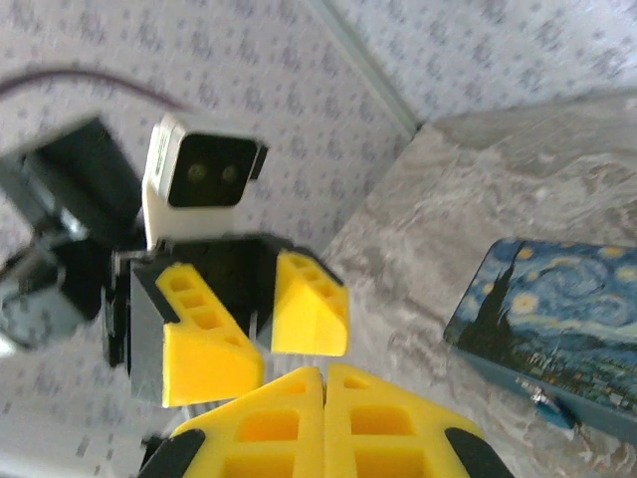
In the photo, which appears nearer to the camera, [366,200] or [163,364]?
[163,364]

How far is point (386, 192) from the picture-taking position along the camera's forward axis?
767 millimetres

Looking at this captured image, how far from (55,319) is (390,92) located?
78.0cm

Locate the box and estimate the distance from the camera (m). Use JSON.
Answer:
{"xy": [557, 319], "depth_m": 0.303}

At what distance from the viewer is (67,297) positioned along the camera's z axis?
219 mm

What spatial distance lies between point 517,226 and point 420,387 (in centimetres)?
23.5

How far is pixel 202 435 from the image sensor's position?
63 millimetres

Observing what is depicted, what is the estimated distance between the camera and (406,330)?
506mm

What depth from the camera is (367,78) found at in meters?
0.831

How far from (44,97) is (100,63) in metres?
0.099

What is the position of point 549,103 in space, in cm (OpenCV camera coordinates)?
(36.2, -21.4, 60.8)

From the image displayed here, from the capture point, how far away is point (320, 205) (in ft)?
2.760

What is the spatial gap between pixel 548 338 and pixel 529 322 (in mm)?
22

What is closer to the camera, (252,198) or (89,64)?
(89,64)

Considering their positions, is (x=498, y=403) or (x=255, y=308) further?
(x=498, y=403)

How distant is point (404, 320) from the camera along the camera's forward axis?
521 millimetres

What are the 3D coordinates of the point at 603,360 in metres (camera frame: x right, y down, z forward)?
(0.194, 0.084, 0.264)

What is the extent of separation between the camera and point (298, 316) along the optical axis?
0.581ft
